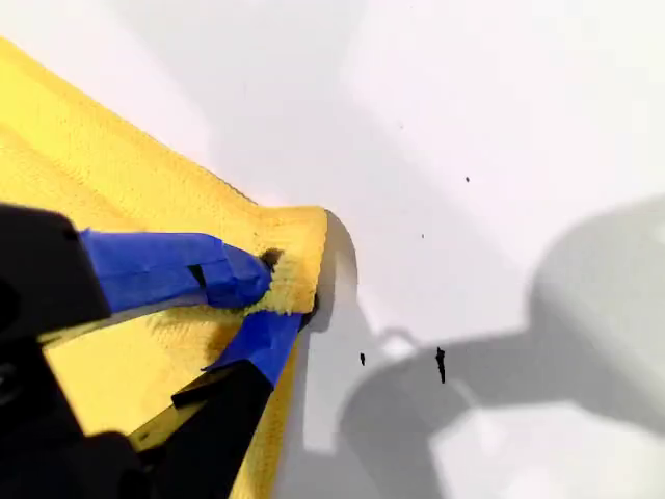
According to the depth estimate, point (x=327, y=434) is 14.1 centimeters from the camera.
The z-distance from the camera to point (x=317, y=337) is 13.6 centimeters.
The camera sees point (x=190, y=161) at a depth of 14.2 centimeters.
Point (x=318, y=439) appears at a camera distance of 14.3 centimeters.
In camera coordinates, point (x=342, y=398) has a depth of 13.7 centimeters.
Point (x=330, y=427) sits 14.0 centimeters from the camera.
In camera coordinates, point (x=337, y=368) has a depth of 13.6 centimeters.
